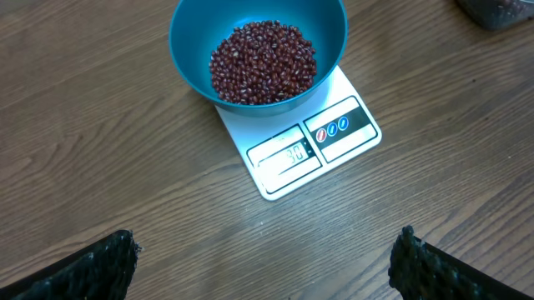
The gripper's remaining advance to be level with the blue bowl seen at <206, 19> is 25.9 centimeters.
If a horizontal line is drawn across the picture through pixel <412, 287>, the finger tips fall above it.
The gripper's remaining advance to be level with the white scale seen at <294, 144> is 20.4 centimeters.
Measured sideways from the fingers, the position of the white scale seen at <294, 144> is 2.9 centimeters right.
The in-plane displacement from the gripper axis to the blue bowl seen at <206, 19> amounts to 6.8 centimeters left and 7.1 centimeters up.
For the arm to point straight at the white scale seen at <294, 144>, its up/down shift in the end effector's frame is 5.5 centimeters down.
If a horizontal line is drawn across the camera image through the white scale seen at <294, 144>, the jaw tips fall below it.
